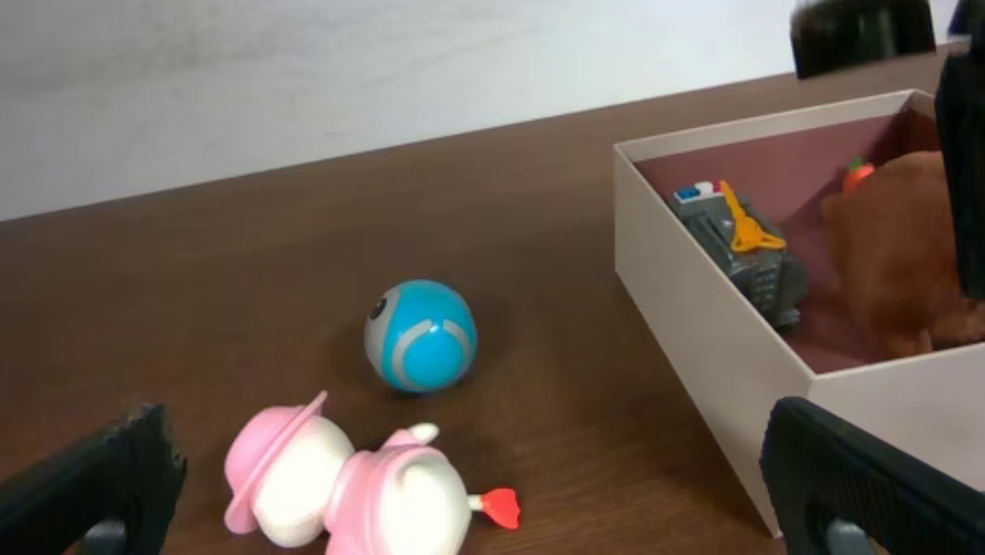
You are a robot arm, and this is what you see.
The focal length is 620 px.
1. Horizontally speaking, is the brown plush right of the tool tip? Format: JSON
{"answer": true}
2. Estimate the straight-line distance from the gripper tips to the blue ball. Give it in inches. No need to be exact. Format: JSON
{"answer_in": 8}
